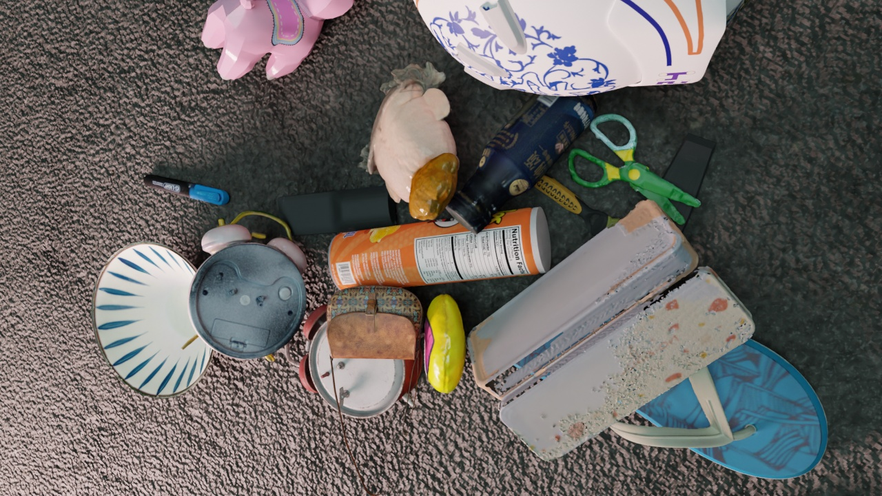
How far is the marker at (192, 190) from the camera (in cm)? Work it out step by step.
Edge pixels: (143, 178), (229, 200)
True size across the line of sight ≈ 10.5 cm
Size in the image = √((229 − 143)² + (200 − 178)²) = 89 px
Focal length ≈ 630 px
Distance from the camera = focal length × true size / size in the image = 630 × 10.5 / 89 = 74.3 cm
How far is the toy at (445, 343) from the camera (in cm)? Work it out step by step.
Edge pixels: (445, 294), (445, 393)
True size across the line of sight ≈ 9.5 cm
Size in the image = 393 − 294 = 99 px
Distance from the camera = focal length × true size / size in the image = 630 × 9.5 / 99 = 60.5 cm
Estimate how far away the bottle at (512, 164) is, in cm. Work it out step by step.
Edge pixels: (589, 96), (466, 228)
True size across the line of sight ≈ 16.1 cm
Size in the image = √((589 − 466)² + (228 − 96)²) = 180 px
Distance from the camera = focal length × true size / size in the image = 630 × 16.1 / 180 = 56.4 cm
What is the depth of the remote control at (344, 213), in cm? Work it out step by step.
Edge pixels: (281, 217), (396, 204)
True size across the line of sight ≈ 12.3 cm
Size in the image = √((396 − 281)² + (217 − 204)²) = 116 px
Distance from the camera = focal length × true size / size in the image = 630 × 12.3 / 116 = 66.8 cm
